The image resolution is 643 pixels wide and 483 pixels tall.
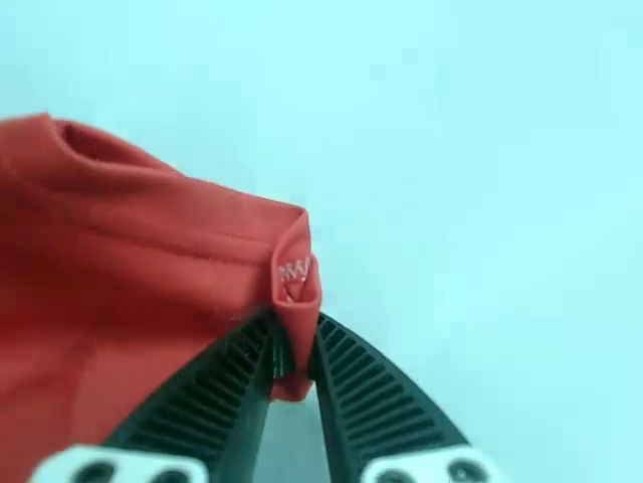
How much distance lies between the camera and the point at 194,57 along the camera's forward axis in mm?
290

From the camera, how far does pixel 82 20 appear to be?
0.314m

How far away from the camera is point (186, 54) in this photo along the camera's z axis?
0.292m

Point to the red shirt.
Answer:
(132, 262)

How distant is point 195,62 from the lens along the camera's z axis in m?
0.290

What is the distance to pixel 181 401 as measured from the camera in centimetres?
8.7

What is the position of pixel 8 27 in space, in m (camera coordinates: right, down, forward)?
(-0.230, -0.152, 0.318)

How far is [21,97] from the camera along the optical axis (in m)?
0.306

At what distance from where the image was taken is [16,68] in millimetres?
311

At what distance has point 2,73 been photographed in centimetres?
31.0

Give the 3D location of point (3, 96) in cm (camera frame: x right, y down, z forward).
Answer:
(-22.4, -9.9, 30.8)
